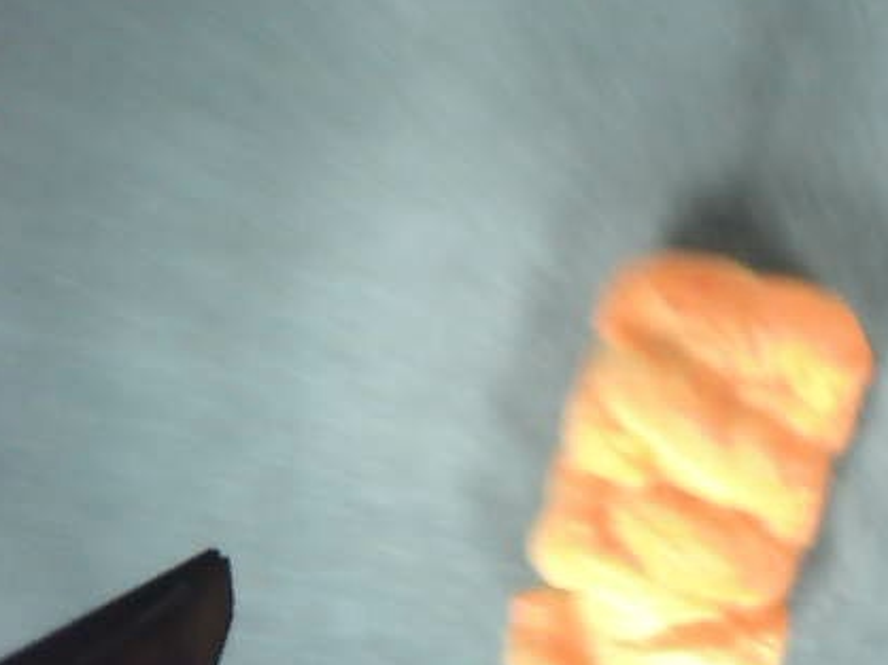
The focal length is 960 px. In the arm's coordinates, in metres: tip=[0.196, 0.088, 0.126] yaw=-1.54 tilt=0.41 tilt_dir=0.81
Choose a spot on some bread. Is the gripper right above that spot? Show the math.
Bread: at (695, 504)
Where the gripper would land: (687, 470)
Offset right in the picture ≈ 0.003 m
Offset up in the picture ≈ -0.006 m
Picture right, in the arm's axes = (cos(yaw), sin(yaw)) = (cos(-1.54), sin(-1.54)) = (0.031, -1.000)
Picture up, in the arm's axes = (-sin(yaw), cos(yaw)) = (1.000, 0.031)
Move = offset right × picture right + offset up × picture up = 0.003 × (0.031, -1.000) + (-0.006) × (1.000, 0.031) = (-0.006, -0.003) m
Goal = tip + move = (0.196, 0.088) + (-0.006, -0.003) = (0.190, 0.085) m
Distance to move = √((-0.006)² + (-0.003)²) = 0.007 m
Lined up (within 0.02 m)? 0.007 < 0.02, so yes
